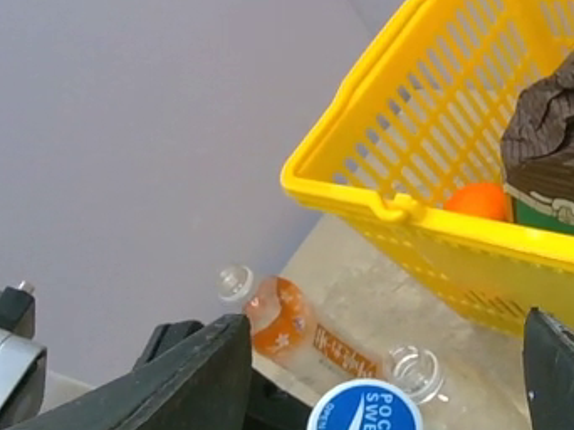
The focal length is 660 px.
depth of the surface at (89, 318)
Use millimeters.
About 777 millimeters.
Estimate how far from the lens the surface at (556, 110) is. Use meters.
About 0.339 meters.
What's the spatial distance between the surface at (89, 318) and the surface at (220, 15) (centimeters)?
About 37.9 centimeters.
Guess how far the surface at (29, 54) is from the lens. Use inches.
About 27.9 inches.
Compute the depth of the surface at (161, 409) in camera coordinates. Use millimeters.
About 96 millimeters.
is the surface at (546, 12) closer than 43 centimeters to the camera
No.
